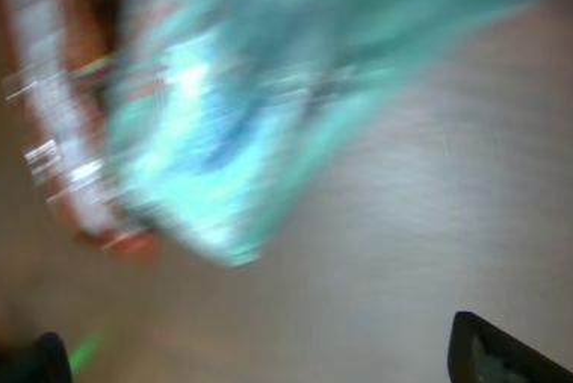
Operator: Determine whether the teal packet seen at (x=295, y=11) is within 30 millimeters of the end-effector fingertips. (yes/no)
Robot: no
